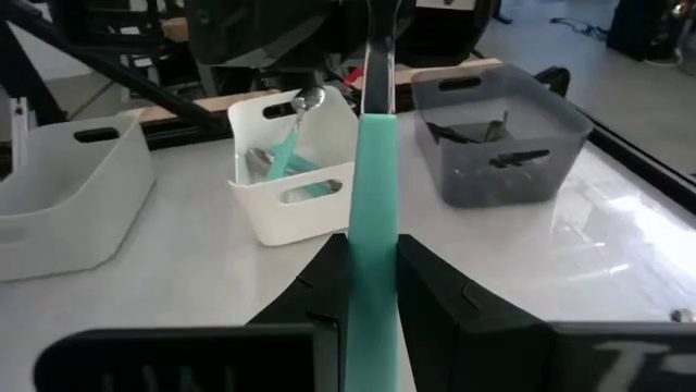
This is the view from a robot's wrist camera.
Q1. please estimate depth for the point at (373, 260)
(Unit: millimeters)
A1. The camera is 98 mm from the point at (373, 260).

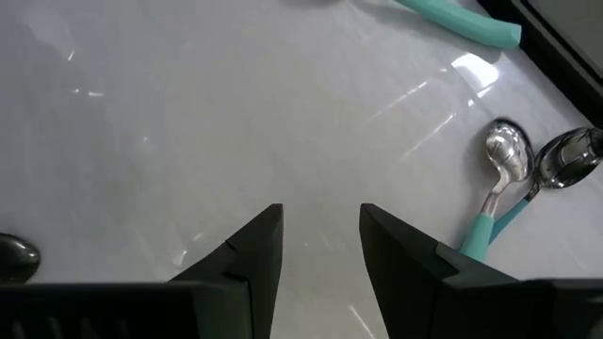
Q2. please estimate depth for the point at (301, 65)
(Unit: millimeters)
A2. The camera is 223 mm from the point at (301, 65).

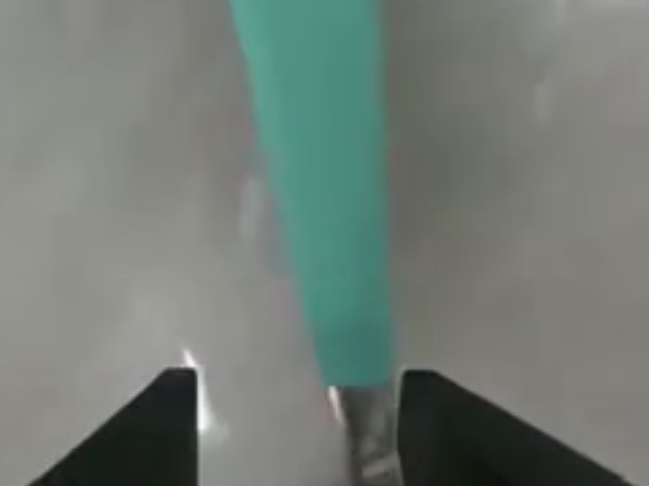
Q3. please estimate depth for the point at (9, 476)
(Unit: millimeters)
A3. The camera is 143 mm from the point at (9, 476).

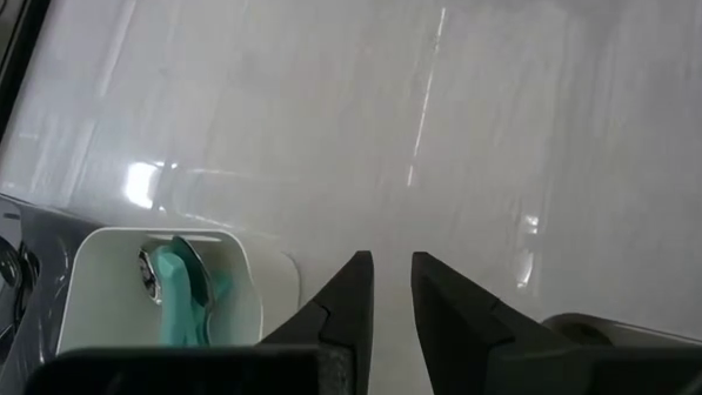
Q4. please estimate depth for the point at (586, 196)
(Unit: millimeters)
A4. The camera is 244 mm from the point at (586, 196).

